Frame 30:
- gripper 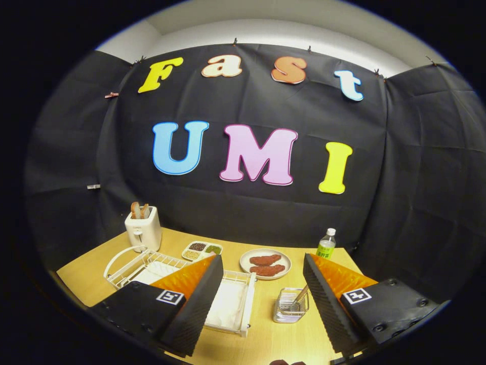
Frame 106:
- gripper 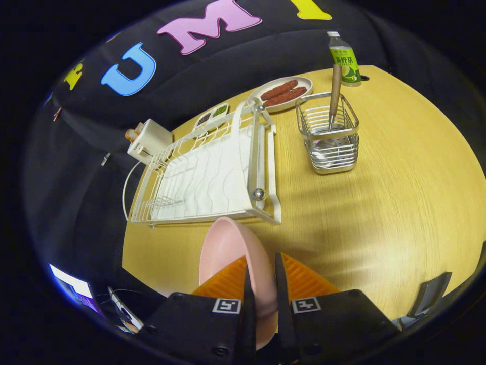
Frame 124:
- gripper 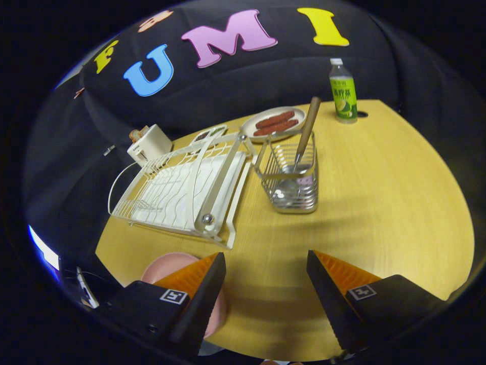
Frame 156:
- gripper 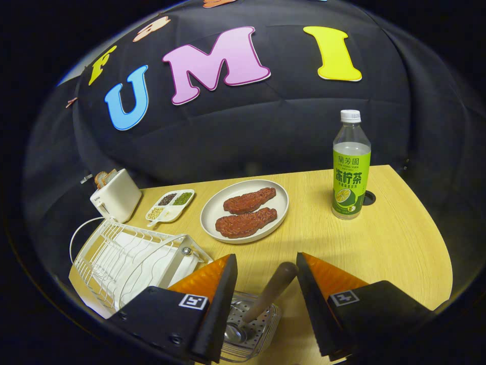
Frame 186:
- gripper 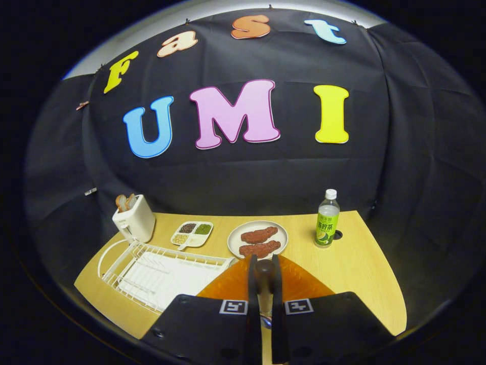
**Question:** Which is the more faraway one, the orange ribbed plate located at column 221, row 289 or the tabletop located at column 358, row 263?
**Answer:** the tabletop

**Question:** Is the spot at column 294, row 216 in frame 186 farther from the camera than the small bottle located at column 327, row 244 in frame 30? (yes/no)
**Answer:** yes

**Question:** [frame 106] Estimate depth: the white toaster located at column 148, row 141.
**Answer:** 0.521 m

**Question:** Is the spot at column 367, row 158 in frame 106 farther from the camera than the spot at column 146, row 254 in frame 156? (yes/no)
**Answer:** no

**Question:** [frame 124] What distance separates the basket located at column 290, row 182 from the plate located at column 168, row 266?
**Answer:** 0.282 m

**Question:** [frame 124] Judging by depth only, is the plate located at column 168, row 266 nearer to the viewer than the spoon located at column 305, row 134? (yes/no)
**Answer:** no

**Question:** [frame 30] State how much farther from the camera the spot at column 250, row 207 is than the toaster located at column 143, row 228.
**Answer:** 0.256 m

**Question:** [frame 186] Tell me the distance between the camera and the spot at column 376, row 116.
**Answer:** 0.511 m

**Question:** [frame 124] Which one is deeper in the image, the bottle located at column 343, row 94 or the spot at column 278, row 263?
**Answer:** the bottle located at column 343, row 94

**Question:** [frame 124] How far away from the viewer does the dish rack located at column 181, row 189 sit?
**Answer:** 0.419 m

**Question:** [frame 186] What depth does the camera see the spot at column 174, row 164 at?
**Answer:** 0.716 m

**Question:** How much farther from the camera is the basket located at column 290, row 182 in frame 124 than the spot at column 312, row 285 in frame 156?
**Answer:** 0.164 m

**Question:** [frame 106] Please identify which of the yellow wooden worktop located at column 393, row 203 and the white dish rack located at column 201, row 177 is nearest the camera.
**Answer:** the yellow wooden worktop

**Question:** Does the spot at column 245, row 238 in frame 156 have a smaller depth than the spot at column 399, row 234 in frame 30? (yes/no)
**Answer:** yes

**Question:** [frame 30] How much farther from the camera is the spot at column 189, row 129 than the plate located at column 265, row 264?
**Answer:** 0.223 m

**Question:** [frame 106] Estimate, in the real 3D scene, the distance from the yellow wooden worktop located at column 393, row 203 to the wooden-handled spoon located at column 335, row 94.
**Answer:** 0.194 m

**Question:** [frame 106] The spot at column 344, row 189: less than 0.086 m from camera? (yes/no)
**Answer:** no

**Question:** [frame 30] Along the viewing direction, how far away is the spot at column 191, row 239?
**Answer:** 0.735 m

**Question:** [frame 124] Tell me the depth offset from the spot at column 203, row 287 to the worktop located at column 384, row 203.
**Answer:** 0.093 m

